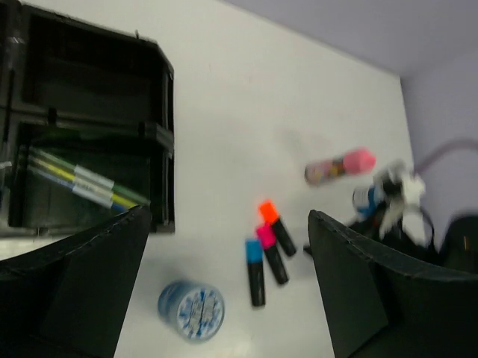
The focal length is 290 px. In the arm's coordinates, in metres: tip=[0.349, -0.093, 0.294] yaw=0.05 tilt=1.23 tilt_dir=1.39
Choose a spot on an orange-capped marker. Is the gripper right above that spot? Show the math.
Orange-capped marker: pixel (271, 216)
Spot straight below the gripper: (116, 244)
Error right in the image: about 0.235 m
Error up in the image: about 0.055 m
Image right, in the arm's axes = (cos(yaw), sin(yaw)) = (cos(0.05), sin(0.05)) = (0.999, 0.050)
Image up, in the arm's axes = (-sin(yaw), cos(yaw)) = (-0.050, 0.999)
Move = error right * image right + error up * image up = 0.235 * (0.999, 0.050) + 0.055 * (-0.050, 0.999) = (0.232, 0.067) m
Goal = tip + move = (0.349, -0.093) + (0.232, 0.067) = (0.581, -0.026) m
Distance to move = sqrt(0.232^2 + 0.067^2) = 0.241 m
Lined up (within 0.02 m)? 0.241 >= 0.02, so no
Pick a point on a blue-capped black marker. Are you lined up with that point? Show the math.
Blue-capped black marker: pixel (252, 245)
Spot straight below the gripper: (116, 244)
Error right in the image: about 0.199 m
Error up in the image: about 0.006 m
Image right, in the arm's axes = (cos(yaw), sin(yaw)) = (cos(0.05), sin(0.05)) = (0.999, 0.050)
Image up, in the arm's axes = (-sin(yaw), cos(yaw)) = (-0.050, 0.999)
Move = error right * image right + error up * image up = 0.199 * (0.999, 0.050) + 0.006 * (-0.050, 0.999) = (0.199, 0.016) m
Goal = tip + move = (0.349, -0.093) + (0.199, 0.016) = (0.548, -0.077) m
Distance to move = sqrt(0.199^2 + 0.016^2) = 0.200 m
Lined up (within 0.02 m)? 0.200 >= 0.02, so no
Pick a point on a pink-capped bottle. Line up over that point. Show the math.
Pink-capped bottle: pixel (359, 160)
Spot straight below the gripper: (116, 244)
Error right in the image: about 0.321 m
Error up in the image: about 0.137 m
Image right, in the arm's axes = (cos(yaw), sin(yaw)) = (cos(0.05), sin(0.05)) = (0.999, 0.050)
Image up, in the arm's axes = (-sin(yaw), cos(yaw)) = (-0.050, 0.999)
Move = error right * image right + error up * image up = 0.321 * (0.999, 0.050) + 0.137 * (-0.050, 0.999) = (0.314, 0.153) m
Goal = tip + move = (0.349, -0.093) + (0.314, 0.153) = (0.663, 0.060) m
Distance to move = sqrt(0.314^2 + 0.153^2) = 0.349 m
Lined up to begin with (within 0.02 m)? 0.349 >= 0.02, so no
